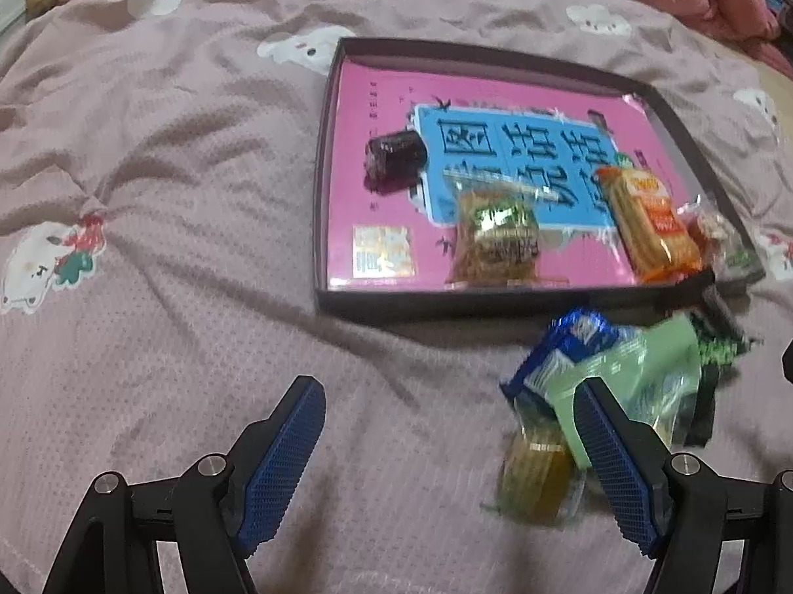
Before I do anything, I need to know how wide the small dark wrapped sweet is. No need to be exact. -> about 4 centimetres
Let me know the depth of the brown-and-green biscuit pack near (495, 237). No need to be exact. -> about 20 centimetres
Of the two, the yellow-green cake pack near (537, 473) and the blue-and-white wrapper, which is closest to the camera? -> the yellow-green cake pack
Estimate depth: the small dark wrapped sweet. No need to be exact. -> about 22 centimetres
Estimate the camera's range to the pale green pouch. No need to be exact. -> about 15 centimetres
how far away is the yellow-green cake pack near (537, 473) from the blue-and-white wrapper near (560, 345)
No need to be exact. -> about 6 centimetres
